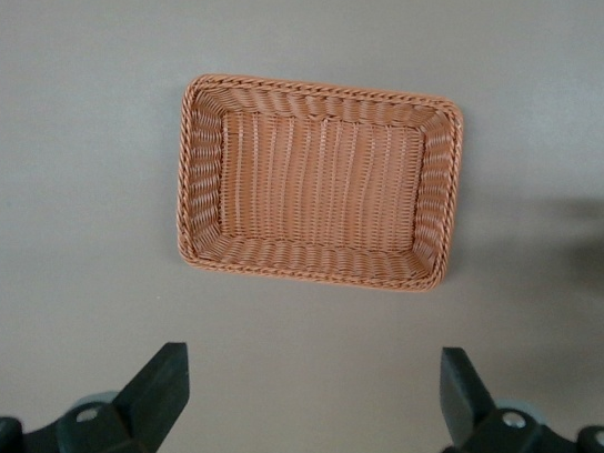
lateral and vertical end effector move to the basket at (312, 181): Left: 3 centimeters, up: 6 centimeters.
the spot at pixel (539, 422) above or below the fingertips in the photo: Below.
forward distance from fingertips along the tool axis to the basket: 43 centimeters.
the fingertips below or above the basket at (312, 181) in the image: Below.
